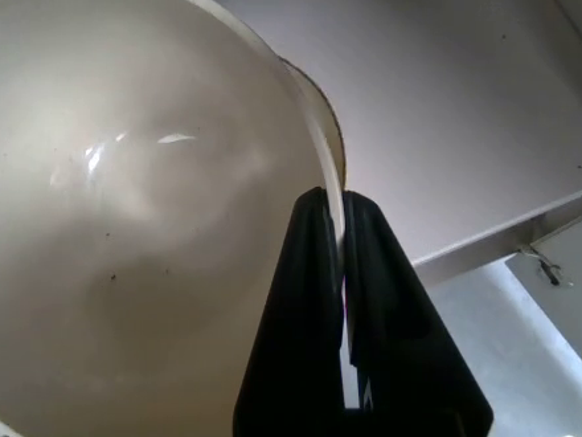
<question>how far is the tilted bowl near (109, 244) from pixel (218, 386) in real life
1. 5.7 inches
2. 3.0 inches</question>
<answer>2</answer>
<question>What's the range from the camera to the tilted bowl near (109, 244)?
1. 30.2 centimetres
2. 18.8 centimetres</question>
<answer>2</answer>
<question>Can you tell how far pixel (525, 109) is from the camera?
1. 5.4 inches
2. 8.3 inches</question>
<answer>2</answer>
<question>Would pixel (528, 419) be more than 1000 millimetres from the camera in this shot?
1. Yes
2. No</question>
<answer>2</answer>
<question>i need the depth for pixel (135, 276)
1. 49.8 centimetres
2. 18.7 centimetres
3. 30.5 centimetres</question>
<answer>2</answer>
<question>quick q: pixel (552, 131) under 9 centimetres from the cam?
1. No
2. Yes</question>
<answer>1</answer>
